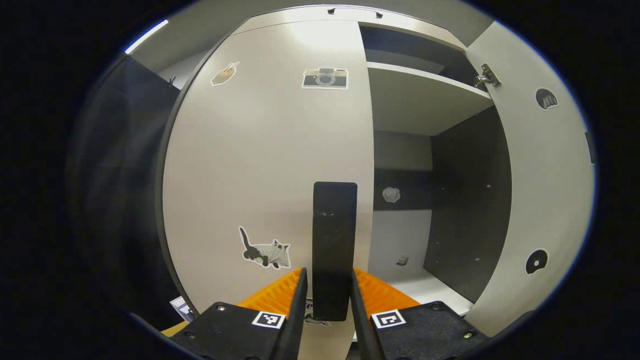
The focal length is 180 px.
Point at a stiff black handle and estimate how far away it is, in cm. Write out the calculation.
Location: (334, 248)
Edges: (311, 251), (353, 252)
Apparent span = √((353 − 311)² + (252 − 251)²) = 42 px
Real span ≈ 3.1 cm
Depth = focal length × real span / apparent span = 180 × 3.1 / 42 = 13.3 cm
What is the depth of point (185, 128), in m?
0.165
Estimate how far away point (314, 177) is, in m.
0.159
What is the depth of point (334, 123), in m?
0.162
